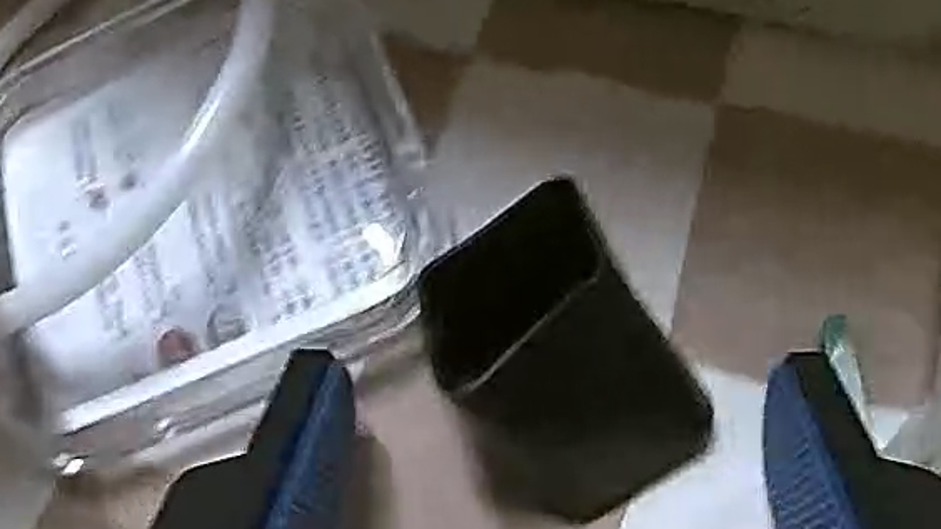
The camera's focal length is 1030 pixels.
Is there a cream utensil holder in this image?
No.
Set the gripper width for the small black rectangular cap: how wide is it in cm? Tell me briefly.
Maybe 2.3 cm.
